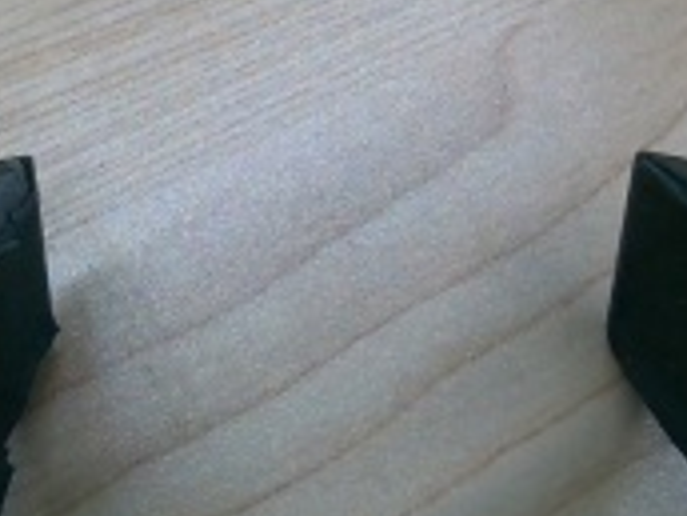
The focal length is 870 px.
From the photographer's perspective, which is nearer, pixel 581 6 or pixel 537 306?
pixel 537 306

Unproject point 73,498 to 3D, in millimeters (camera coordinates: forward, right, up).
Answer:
(100, -32, -28)

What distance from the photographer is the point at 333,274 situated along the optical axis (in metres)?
0.115

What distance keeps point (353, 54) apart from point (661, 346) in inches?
2.45

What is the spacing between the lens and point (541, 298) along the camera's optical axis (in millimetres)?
116

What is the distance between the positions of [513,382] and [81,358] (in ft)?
0.178

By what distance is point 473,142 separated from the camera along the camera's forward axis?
0.125 m

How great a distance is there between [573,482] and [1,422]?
6.6 cm

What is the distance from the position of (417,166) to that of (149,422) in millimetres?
50

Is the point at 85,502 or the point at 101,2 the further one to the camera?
the point at 101,2

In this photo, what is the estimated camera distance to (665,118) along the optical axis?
0.129m

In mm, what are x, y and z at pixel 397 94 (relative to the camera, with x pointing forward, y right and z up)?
(127, 8, 24)

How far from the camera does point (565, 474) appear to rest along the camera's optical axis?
0.107 meters

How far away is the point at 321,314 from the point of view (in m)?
0.112

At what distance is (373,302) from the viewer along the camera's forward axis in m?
0.114

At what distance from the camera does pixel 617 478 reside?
10.7cm

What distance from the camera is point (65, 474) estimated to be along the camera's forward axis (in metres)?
0.101

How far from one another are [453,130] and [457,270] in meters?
0.022

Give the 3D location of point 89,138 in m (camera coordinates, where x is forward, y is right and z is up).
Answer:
(0.120, -0.036, 0.017)

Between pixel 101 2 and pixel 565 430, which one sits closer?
pixel 565 430
